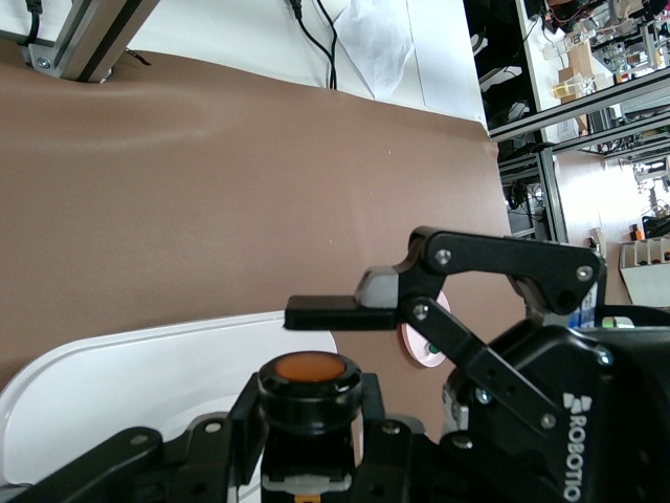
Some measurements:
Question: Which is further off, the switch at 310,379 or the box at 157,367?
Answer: The box lies farther out.

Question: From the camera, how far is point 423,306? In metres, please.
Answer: The depth is 0.146 metres.

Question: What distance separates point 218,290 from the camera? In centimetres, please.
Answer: About 55.6 centimetres from the camera.

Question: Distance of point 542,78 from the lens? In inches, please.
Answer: Around 75.5 inches.

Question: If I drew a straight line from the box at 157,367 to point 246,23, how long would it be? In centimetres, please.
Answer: I get 57.2 centimetres.

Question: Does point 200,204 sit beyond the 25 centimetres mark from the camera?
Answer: Yep.

